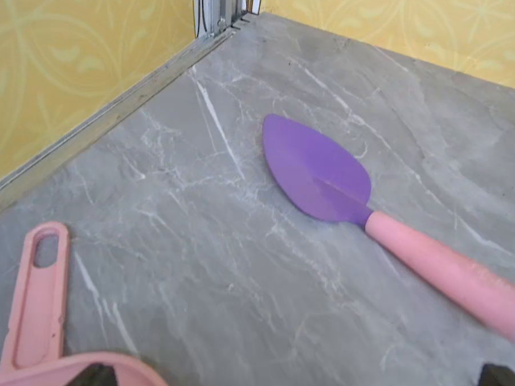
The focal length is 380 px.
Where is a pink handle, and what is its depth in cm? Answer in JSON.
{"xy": [471, 286], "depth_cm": 20.5}
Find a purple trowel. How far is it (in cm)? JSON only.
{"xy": [319, 174], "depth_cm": 29.1}
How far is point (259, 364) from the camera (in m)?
0.190
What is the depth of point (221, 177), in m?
0.283
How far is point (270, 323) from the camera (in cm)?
20.6
